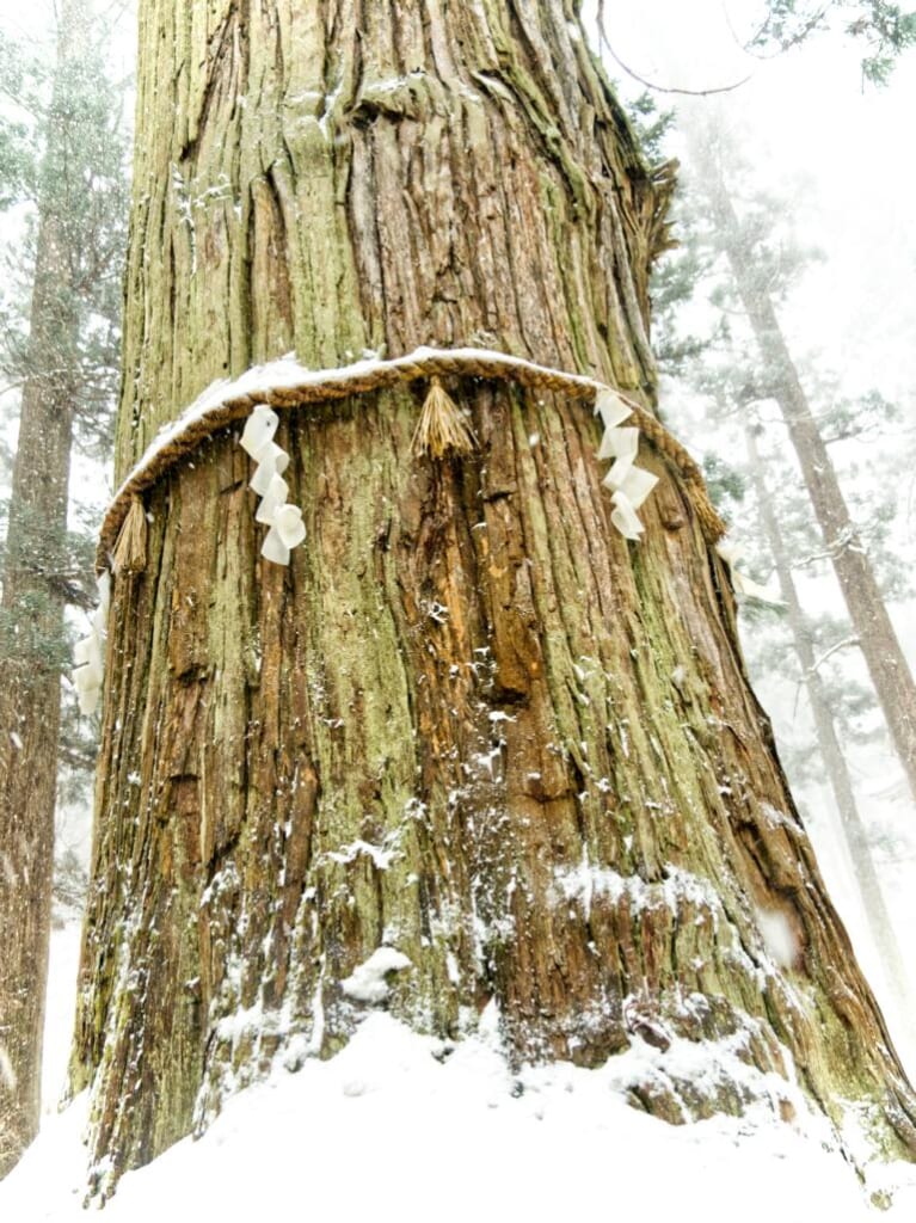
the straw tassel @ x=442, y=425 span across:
0.15 m.
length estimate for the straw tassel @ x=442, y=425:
0.22 m.
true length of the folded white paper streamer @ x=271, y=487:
0.45 m.
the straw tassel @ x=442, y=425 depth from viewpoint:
3.14 m.
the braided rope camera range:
3.23 m.
